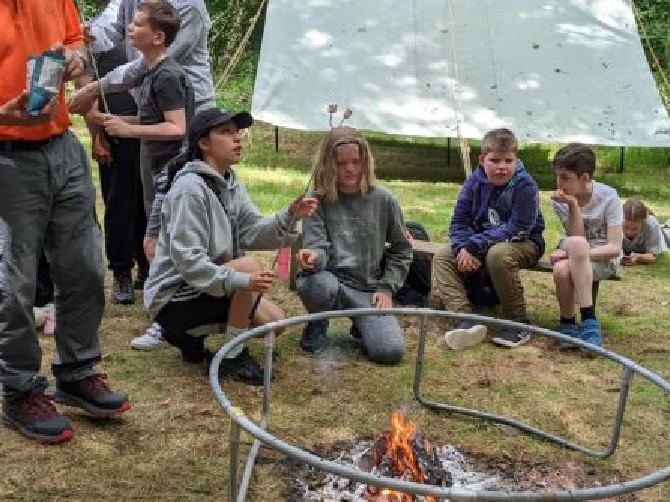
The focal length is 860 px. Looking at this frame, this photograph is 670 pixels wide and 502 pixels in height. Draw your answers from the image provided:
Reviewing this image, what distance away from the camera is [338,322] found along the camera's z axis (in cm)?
484

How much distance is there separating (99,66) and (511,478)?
301 centimetres

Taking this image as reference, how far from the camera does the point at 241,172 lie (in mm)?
8921

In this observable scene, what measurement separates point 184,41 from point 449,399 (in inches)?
87.1

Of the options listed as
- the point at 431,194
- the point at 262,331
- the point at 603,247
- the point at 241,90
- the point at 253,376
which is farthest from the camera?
the point at 241,90

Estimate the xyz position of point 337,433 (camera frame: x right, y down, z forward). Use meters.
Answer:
(0.01, 0.73, 3.46)

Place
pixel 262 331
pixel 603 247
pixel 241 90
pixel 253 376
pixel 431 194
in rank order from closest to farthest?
pixel 262 331 < pixel 253 376 < pixel 603 247 < pixel 431 194 < pixel 241 90

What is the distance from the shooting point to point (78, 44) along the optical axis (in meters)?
3.20

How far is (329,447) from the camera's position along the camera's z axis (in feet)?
10.9

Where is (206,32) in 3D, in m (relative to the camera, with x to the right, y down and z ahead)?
(-0.70, -1.19, 4.69)

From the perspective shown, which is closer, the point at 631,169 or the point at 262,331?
the point at 262,331

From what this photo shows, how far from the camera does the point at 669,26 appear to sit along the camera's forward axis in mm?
17142

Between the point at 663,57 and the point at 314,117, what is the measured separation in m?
12.6

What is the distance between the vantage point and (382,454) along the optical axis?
3.00m

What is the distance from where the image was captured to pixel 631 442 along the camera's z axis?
3501 mm

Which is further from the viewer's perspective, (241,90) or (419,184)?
(241,90)

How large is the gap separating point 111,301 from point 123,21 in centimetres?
153

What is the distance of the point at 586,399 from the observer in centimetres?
393

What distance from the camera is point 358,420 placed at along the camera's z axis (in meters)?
3.61

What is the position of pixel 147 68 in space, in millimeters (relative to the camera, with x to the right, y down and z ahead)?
(-911, -889, 4216)

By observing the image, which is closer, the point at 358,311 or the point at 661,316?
the point at 358,311

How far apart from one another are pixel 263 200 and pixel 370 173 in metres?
3.22

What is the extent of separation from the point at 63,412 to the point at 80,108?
1.64 m
